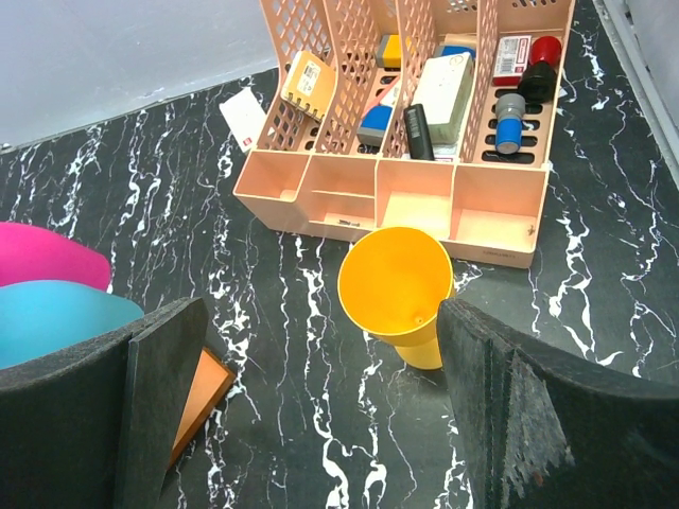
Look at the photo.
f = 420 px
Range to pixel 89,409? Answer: About 3.1in from the camera.
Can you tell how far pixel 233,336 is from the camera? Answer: I'd say 19.9in.
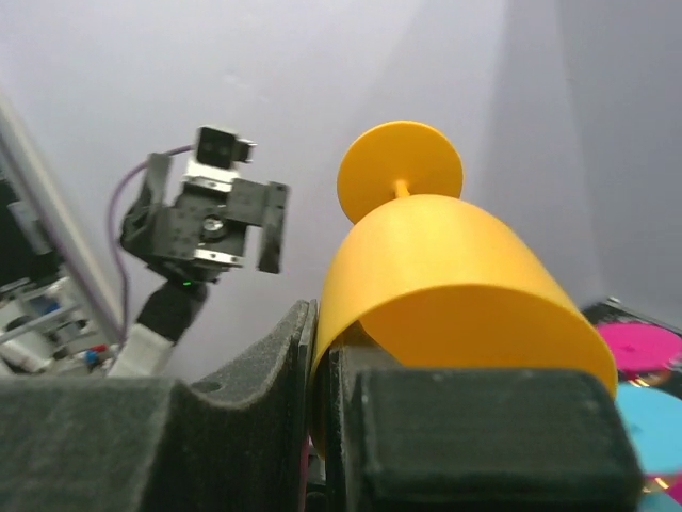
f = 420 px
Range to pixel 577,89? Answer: About 34.4in from the camera.
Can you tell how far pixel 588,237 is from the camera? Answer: I'd say 38.1in.
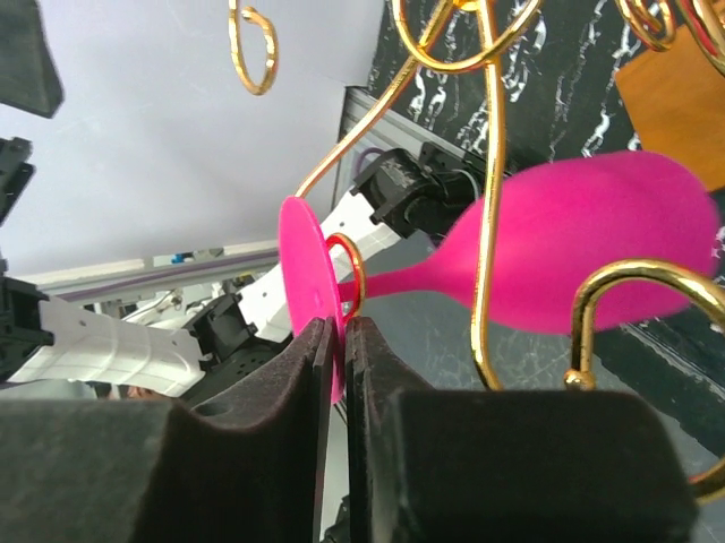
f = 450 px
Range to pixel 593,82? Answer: About 15.7in from the camera.
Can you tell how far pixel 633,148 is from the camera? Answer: I'd say 14.9in.
